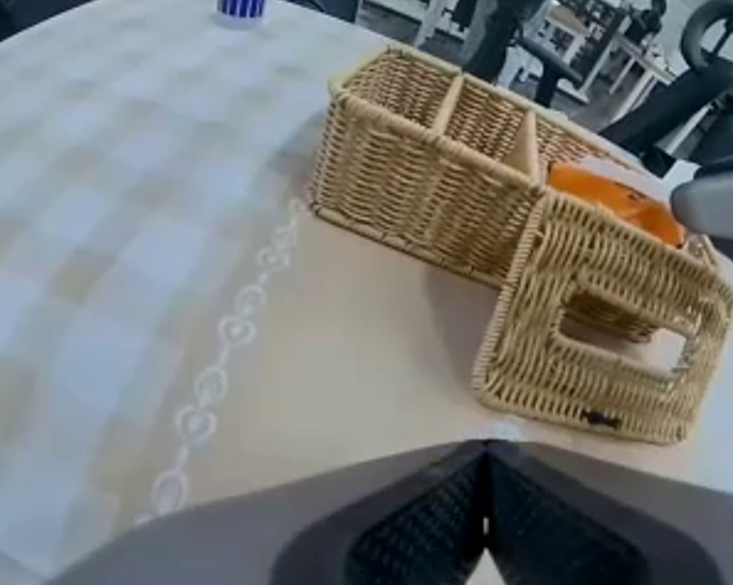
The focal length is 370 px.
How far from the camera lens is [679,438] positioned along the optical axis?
192 mm

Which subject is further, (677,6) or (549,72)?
(677,6)

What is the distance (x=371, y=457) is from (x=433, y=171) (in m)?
0.15

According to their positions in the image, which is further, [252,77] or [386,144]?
[252,77]

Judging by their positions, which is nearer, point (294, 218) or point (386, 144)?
point (386, 144)

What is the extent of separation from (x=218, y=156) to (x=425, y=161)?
6.28 inches

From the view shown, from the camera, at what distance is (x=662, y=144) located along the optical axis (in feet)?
1.57

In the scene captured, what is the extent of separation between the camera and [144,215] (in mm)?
225

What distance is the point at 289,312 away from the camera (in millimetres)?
212

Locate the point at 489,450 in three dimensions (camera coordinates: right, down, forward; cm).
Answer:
(3.3, 4.6, 9.8)

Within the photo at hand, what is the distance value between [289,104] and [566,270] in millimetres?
286

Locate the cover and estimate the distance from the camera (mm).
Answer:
[605, 334], 249 mm

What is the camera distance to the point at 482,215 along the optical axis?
21.3cm

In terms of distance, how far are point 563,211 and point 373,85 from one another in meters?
0.18

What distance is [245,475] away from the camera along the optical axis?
0.526 ft

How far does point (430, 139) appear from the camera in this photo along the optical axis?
0.613 feet

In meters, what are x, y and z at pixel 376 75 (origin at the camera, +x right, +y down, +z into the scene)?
(0.000, -0.163, 0.260)

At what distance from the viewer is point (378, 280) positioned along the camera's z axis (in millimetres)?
237
